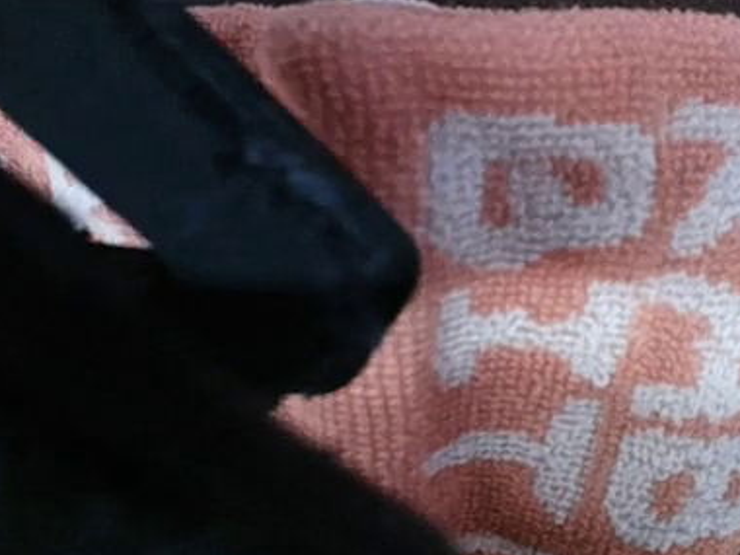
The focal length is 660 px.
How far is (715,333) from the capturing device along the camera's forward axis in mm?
66

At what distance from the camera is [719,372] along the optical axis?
0.067 meters

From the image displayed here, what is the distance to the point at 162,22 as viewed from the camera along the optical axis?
0.119ft

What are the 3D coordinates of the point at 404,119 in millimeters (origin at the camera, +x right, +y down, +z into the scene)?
(3, -15, 61)

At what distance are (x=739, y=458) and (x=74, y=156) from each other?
0.077 metres

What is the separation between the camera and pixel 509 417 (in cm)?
7.6

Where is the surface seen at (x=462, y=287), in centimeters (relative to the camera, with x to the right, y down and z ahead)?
(1.0, 0.1, 6.9)

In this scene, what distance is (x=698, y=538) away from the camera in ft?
0.236

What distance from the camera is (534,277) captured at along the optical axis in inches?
2.69

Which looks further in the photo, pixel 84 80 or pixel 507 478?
pixel 507 478

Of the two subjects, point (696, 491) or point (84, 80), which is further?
point (696, 491)

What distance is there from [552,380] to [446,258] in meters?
0.020

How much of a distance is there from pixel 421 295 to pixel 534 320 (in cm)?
1.3

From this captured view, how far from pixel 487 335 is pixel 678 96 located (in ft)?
0.107

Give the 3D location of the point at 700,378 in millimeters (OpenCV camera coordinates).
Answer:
(37, 11, 68)

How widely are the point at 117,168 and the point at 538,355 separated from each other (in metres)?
0.050

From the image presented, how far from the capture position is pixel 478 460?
0.260ft

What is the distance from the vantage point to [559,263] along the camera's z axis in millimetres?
67

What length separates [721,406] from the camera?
0.222 feet

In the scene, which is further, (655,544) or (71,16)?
(655,544)
